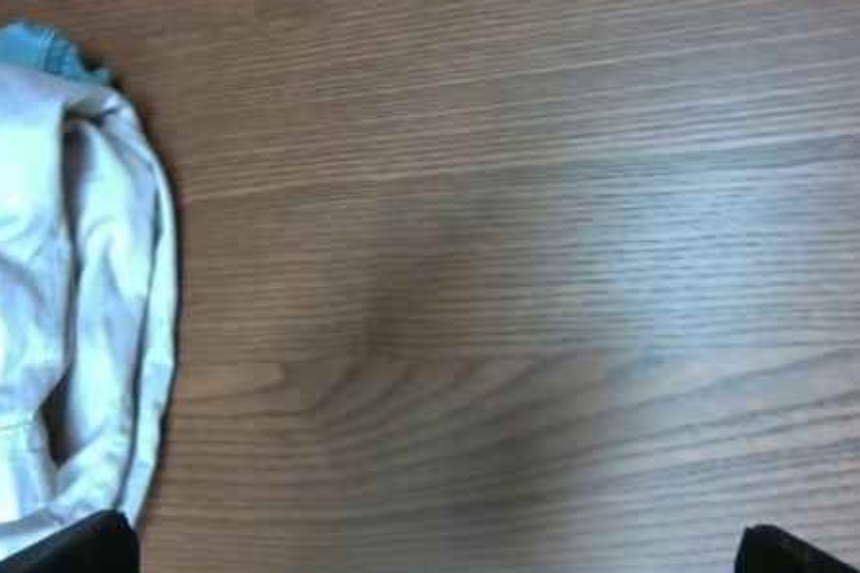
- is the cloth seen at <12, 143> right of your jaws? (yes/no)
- no
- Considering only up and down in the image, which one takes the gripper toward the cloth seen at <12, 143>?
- up
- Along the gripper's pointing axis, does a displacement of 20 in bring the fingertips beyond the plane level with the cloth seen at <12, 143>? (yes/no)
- yes
